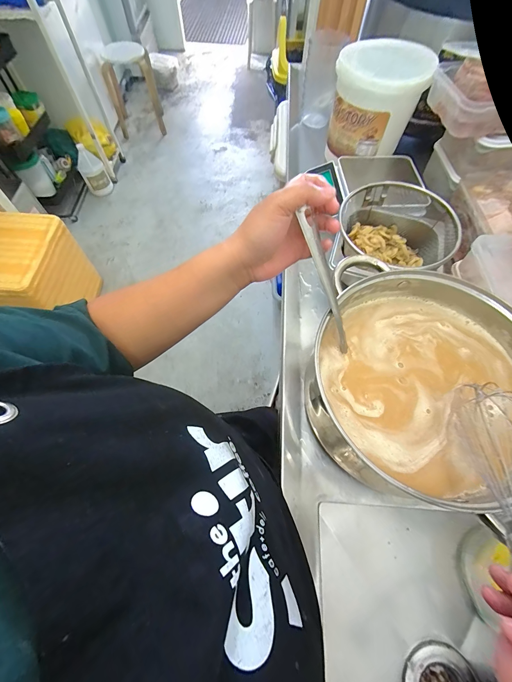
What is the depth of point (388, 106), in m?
0.503
